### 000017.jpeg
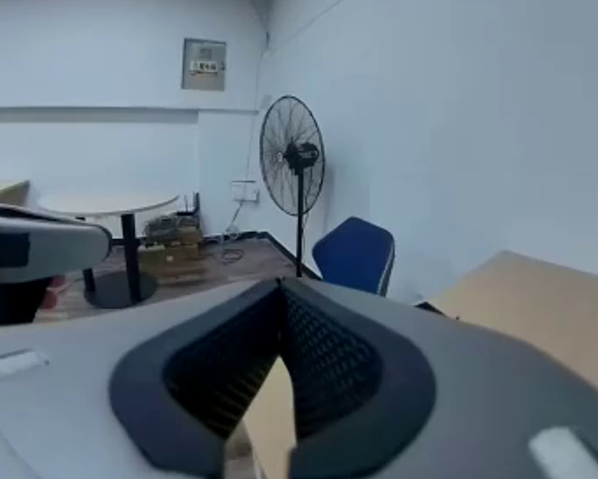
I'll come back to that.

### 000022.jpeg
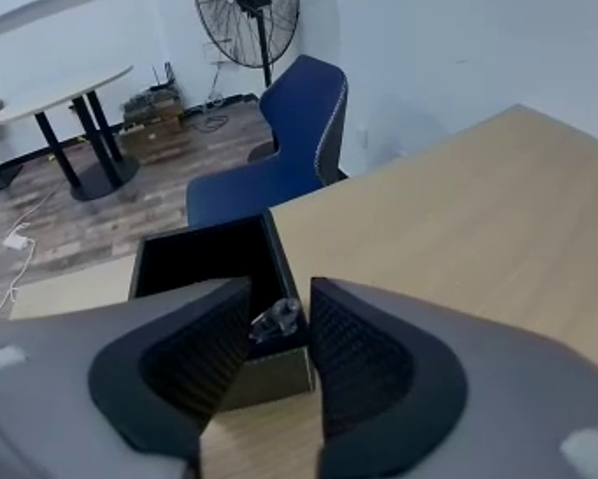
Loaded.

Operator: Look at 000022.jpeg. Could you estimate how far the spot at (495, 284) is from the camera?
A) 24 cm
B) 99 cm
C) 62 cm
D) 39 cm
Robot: A) 24 cm
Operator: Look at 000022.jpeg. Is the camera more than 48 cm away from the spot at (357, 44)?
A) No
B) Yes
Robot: B) Yes
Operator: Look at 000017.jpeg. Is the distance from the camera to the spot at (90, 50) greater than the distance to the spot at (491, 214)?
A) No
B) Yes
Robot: B) Yes
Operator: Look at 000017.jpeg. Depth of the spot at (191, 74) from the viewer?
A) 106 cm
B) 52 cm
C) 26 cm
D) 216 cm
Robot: D) 216 cm
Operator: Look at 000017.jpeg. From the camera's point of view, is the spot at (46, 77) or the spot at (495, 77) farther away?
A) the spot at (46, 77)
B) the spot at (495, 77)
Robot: A) the spot at (46, 77)
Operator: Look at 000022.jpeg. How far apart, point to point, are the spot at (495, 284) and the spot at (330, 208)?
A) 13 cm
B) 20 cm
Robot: B) 20 cm
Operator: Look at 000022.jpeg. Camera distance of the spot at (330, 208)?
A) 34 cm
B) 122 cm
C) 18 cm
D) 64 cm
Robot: A) 34 cm
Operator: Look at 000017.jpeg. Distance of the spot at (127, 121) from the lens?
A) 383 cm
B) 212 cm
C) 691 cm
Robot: B) 212 cm
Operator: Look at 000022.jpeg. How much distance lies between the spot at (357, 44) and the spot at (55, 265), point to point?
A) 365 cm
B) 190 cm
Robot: B) 190 cm
